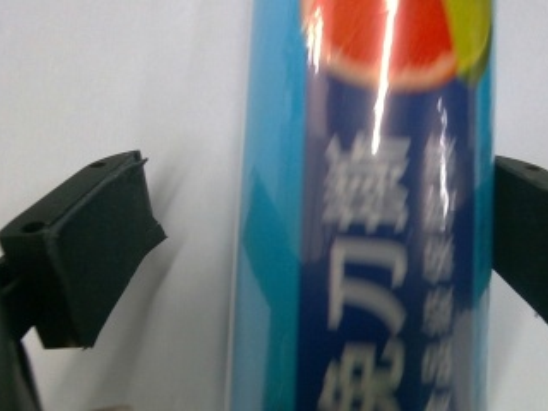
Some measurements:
Estimate the true distance between the spot at (60,165) and the spot at (536,293).
12.8 cm
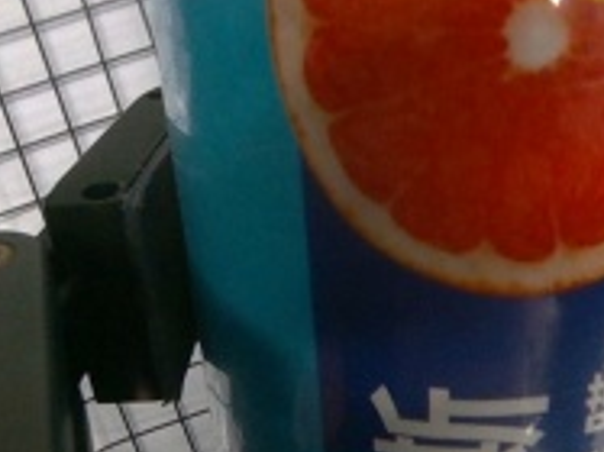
Estimate the true distance between the spot at (405,237) and the spot at (479,185).
0.9 cm
